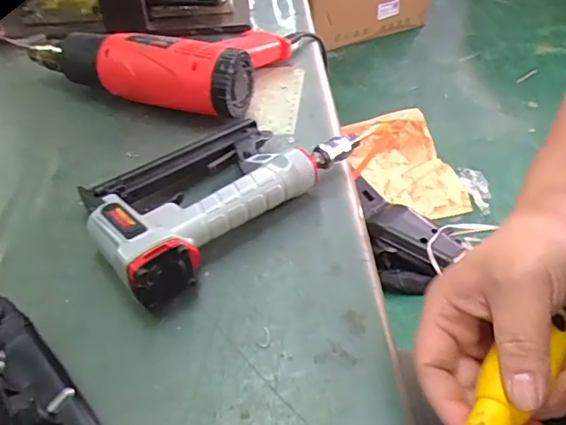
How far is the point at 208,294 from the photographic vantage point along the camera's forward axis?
0.379 meters

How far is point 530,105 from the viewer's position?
1.914m

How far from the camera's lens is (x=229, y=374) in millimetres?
331

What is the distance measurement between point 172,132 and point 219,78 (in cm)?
7.7

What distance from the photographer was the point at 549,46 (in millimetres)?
2187

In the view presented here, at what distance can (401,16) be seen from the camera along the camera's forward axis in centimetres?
236.8

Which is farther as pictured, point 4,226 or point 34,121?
point 34,121

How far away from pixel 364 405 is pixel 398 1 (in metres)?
2.284

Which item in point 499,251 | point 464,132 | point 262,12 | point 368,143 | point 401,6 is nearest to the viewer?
point 499,251

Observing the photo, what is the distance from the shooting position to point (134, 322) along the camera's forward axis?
363mm

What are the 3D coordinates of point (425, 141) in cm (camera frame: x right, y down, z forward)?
(44.6, -22.3, 159.3)

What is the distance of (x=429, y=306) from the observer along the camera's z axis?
31.1 cm

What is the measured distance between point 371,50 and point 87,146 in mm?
2005

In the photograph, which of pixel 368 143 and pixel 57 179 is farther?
pixel 368 143

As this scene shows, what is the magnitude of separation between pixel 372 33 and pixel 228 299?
2.259 metres

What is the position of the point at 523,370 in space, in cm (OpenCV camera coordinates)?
(12.0, 7.8, 25.4)

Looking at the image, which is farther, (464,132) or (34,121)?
(464,132)

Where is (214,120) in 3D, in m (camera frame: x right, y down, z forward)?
(-0.072, -0.097, 0.537)

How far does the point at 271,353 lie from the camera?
34.1 cm

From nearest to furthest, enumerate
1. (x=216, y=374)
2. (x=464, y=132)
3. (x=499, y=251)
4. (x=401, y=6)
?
(x=499, y=251) → (x=216, y=374) → (x=464, y=132) → (x=401, y=6)

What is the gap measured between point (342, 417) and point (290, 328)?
0.229 feet

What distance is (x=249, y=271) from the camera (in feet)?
1.297
